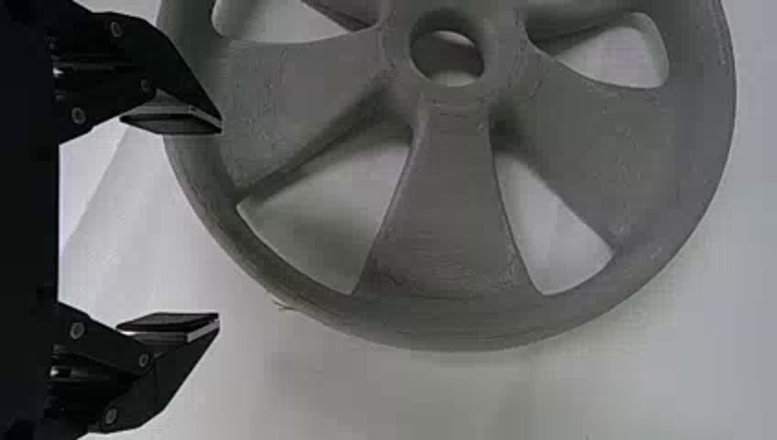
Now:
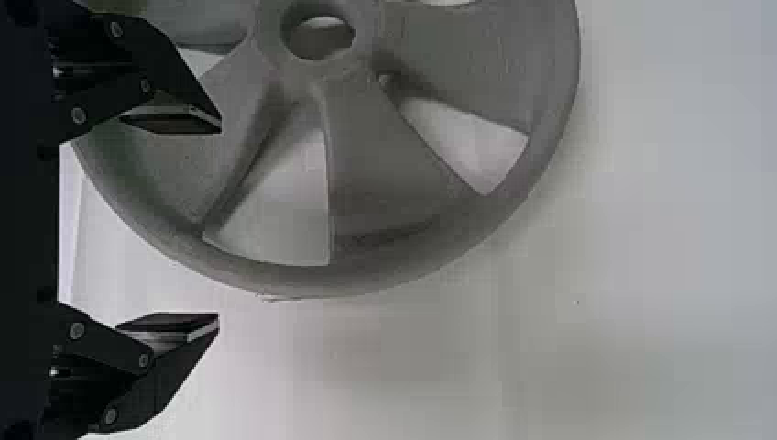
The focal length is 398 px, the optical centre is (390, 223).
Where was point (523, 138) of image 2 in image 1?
[608, 254]
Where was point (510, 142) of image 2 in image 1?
[592, 249]
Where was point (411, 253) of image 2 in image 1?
[440, 326]
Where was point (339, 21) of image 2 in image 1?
[474, 47]
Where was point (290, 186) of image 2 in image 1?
[347, 189]
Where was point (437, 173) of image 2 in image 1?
[502, 250]
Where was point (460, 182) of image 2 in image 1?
[521, 270]
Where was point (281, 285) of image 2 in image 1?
[296, 298]
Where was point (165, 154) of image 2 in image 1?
[241, 105]
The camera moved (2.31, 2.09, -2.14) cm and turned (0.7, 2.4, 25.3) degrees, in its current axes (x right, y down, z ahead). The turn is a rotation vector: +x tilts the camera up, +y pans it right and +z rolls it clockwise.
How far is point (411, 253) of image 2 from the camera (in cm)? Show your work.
In image 1: (440, 326)
Lens distortion: small
Corrected for the turn = (440, 326) rotated by (-0.7, -2.4, -25.3) degrees = (464, 303)
Disparity in x = 464 - 411 = 53 px
Pixels from centre = 464 - 390 = 74 px
Depth = (focal length · move right - pixels from centre · move ahead) / disparity = (398 · 2.31 - 74 · (-2.14)) / 53 = (919.38 - (-158.36)) / 53 = 1077.74 / 53 = 20.3 cm
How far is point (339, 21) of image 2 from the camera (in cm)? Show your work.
In image 1: (474, 47)
Lens distortion: small
Corrected for the turn = (474, 47) rotated by (-0.7, -2.4, -25.3) degrees = (376, 38)
Disparity in x = 376 - 339 = 37 px
Pixels from centre = 376 - 390 = -14 px
Depth = (focal length · move right - pixels from centre · move ahead) / disparity = (398 · 2.31 - (-14) · (-2.14)) / 37 = (919.38 - 29.96) / 37 = 889.42 / 37 = 24.0 cm
